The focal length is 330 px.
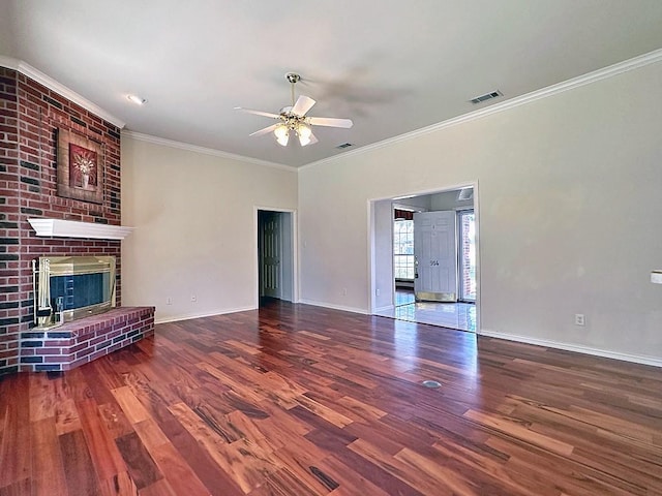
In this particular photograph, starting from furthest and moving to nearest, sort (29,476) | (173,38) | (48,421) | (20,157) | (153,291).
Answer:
1. (153,291)
2. (20,157)
3. (173,38)
4. (48,421)
5. (29,476)

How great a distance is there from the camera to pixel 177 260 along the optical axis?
561 cm

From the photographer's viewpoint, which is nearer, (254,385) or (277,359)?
(254,385)

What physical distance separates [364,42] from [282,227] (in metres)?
5.24

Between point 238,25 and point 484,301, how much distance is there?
13.7ft

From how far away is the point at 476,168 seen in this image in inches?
179

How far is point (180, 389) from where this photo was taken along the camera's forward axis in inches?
112

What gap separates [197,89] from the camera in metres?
3.74

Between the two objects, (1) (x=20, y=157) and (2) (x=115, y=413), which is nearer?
(2) (x=115, y=413)

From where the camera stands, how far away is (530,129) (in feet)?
13.2

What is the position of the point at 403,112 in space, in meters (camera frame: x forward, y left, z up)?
(4.43, -0.97, 1.81)

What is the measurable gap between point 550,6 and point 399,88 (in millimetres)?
1527

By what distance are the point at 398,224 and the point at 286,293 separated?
14.4ft

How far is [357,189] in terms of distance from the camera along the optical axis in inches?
243

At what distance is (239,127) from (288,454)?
4.33 m

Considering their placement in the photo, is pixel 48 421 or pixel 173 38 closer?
pixel 48 421

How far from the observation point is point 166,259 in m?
5.49

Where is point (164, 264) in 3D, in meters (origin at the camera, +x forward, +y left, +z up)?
(5.48, 2.74, -0.26)

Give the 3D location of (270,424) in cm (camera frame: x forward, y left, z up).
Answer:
(226, 41, -120)

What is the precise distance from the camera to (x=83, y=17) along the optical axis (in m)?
2.59

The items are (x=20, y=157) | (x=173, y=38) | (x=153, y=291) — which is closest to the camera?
(x=173, y=38)

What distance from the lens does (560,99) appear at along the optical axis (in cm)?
378

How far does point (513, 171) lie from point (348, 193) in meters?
2.92
